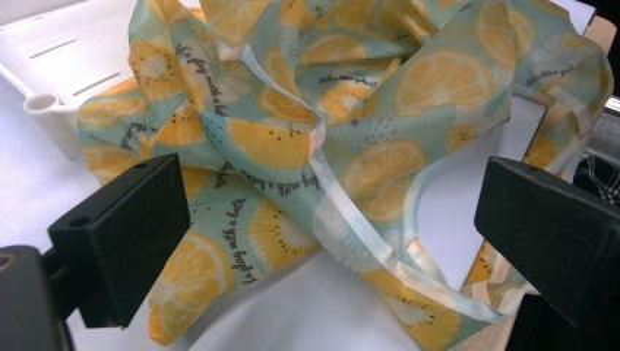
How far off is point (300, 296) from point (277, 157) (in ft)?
0.220

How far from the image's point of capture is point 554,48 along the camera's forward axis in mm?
241

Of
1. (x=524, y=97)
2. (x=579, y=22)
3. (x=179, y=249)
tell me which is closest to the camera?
(x=179, y=249)

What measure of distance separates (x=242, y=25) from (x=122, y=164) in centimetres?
9.6

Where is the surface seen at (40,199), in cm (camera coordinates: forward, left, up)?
(17.1, 14.7, -1.3)

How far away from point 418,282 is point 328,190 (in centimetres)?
5.1

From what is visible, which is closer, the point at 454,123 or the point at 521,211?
the point at 521,211

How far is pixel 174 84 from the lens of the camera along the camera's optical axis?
0.513 feet

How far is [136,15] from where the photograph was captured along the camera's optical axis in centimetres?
17.5

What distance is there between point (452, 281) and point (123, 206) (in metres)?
0.156

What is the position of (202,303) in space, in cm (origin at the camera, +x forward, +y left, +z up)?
(12.8, 4.4, -5.2)

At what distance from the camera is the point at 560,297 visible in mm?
69

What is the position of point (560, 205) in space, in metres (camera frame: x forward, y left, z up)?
(0.069, -0.055, -0.007)

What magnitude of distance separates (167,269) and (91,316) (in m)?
0.067

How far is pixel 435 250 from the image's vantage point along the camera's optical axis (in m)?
0.173

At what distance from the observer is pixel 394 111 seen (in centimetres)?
17.5

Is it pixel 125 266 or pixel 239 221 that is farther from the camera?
pixel 239 221

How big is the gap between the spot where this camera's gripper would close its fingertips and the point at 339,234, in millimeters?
29

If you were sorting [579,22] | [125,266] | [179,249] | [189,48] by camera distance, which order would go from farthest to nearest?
1. [579,22]
2. [189,48]
3. [179,249]
4. [125,266]

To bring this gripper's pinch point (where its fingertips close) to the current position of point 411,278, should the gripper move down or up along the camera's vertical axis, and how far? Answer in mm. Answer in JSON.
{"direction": "down", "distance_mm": 39}

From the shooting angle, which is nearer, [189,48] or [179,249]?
[179,249]

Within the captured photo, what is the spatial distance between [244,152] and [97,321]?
0.088 meters

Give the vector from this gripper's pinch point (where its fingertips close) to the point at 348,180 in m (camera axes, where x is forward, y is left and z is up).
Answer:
(0.043, -0.009, 0.000)

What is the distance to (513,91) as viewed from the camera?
25.8 cm

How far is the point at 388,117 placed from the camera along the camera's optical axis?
0.153 m

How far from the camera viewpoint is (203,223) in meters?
0.145

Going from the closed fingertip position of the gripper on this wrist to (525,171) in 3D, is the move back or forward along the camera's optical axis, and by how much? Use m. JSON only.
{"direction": "back", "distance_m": 0.031}
